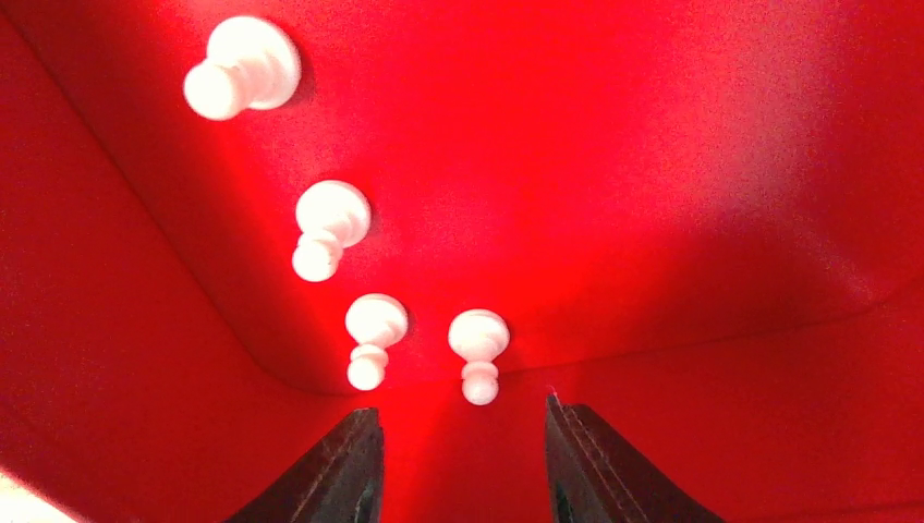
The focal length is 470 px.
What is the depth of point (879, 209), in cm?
10.7
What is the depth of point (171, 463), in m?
0.099
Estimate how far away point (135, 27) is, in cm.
8.3
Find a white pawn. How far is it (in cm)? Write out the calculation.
Pixel: (479, 335)
Endpoints: (479, 309), (479, 404)
Apparent span = 404 - 309 = 95 px
Real span ≈ 2.5 cm
Distance from the camera = focal length * real span / apparent span = 470 * 2.5 / 95 = 12.4 cm
